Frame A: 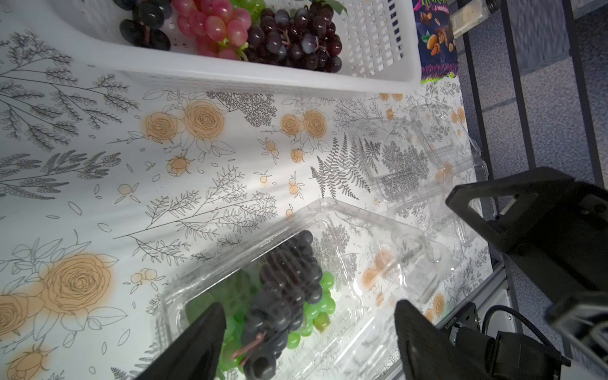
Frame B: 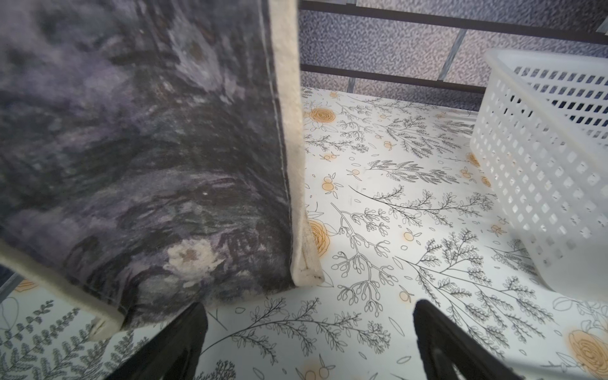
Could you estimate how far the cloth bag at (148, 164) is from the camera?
113 mm

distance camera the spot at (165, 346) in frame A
68 mm

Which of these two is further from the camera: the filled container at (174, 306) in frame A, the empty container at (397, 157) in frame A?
the empty container

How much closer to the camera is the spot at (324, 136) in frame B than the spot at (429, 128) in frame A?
168 mm

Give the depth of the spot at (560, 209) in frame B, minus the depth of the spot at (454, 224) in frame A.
-321 mm

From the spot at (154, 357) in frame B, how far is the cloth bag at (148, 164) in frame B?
84 mm

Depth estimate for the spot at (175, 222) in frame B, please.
139 mm

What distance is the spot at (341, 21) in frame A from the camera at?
334 mm

